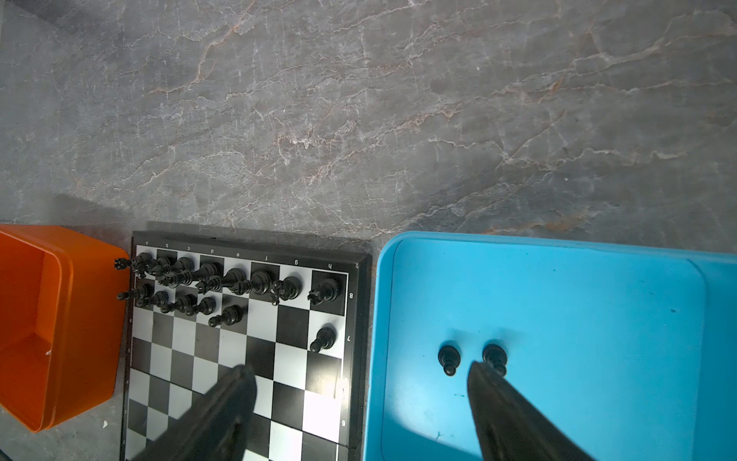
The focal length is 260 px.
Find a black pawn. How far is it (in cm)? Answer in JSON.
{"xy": [326, 338], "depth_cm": 20.0}
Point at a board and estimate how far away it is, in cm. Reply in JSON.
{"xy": [308, 412], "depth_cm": 21.3}
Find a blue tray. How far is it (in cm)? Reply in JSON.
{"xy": [612, 322], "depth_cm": 16.1}
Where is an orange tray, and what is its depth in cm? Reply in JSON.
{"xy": [62, 314], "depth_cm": 26.2}
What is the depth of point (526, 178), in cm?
17.9
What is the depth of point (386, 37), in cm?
21.4
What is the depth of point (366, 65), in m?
0.22
